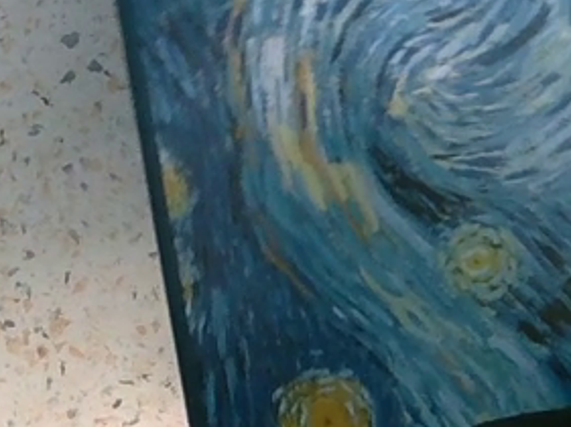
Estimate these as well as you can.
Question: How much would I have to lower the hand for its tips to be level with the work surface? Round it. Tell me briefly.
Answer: The tips are 8 centimetres up.

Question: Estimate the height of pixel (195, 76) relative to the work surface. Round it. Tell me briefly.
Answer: Its height is 8 centimetres.

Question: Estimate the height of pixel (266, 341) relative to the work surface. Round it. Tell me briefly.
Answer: Its height is 7 centimetres.

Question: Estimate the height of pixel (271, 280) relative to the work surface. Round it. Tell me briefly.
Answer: It's 7 centimetres up.

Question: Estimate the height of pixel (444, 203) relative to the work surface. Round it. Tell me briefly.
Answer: Its height is 8 centimetres.

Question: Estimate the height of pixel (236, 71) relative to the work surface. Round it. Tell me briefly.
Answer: It's 8 centimetres up.

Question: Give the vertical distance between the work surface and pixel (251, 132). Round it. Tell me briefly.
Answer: It's 8 centimetres up.

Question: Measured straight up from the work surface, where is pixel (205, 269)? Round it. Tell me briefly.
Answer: It's 7 centimetres up.

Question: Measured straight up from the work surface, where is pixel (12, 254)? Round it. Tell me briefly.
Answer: It's 0 centimetres up.

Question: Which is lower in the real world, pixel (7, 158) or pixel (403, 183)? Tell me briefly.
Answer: It's pixel (7, 158).

